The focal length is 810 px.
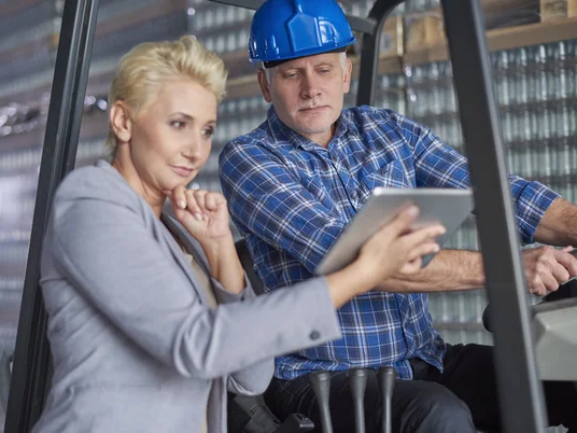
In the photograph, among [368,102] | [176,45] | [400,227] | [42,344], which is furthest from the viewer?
[368,102]

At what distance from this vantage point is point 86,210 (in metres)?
1.35

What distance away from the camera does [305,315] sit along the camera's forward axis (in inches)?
49.6

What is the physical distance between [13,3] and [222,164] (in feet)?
12.5

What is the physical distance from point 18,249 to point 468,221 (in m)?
3.13

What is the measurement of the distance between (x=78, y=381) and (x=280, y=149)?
2.95ft

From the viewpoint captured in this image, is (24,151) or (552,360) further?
(24,151)

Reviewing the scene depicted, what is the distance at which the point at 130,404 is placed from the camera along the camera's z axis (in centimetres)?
138

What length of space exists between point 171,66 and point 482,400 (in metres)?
1.11

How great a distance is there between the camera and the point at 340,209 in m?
2.01

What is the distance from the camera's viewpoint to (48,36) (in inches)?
194

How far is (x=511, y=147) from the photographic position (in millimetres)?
3156

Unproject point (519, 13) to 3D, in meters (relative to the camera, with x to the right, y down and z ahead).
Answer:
(0.87, -0.77, 3.04)

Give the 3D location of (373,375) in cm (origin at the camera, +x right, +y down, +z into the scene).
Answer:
(19, 35, 180)

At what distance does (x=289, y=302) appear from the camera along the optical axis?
49.5 inches

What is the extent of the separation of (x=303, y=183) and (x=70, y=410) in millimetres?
870

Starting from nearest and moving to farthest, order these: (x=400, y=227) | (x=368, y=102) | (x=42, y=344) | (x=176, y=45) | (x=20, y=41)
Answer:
(x=400, y=227), (x=176, y=45), (x=42, y=344), (x=368, y=102), (x=20, y=41)

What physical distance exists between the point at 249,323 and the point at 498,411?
949 mm

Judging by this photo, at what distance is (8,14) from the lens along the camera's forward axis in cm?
537

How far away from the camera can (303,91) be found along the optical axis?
2.12m

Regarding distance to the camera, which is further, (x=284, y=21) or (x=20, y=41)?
(x=20, y=41)

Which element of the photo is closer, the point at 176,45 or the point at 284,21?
the point at 176,45

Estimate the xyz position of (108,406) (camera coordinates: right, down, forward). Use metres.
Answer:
(-0.30, 0.32, 1.36)
